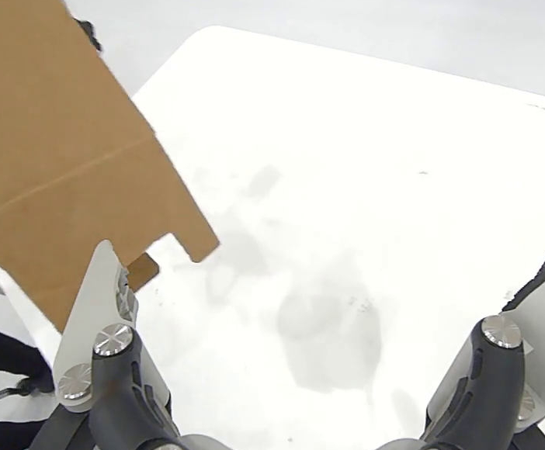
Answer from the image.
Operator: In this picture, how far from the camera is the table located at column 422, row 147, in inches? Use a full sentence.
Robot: From where the picture was taken, the table located at column 422, row 147 is about 16.9 inches away.
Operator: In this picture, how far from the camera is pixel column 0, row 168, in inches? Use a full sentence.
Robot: From where the picture was taken, pixel column 0, row 168 is about 6.3 inches away.
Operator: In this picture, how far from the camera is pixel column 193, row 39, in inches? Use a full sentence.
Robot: From where the picture was taken, pixel column 193, row 39 is about 30.0 inches away.
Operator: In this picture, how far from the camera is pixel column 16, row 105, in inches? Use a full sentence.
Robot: From where the picture was taken, pixel column 16, row 105 is about 6.1 inches away.
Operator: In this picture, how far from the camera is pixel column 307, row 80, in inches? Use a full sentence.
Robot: From where the picture was taken, pixel column 307, row 80 is about 22.2 inches away.
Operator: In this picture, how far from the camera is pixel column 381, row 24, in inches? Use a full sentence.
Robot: From where the picture was taken, pixel column 381, row 24 is about 62.9 inches away.
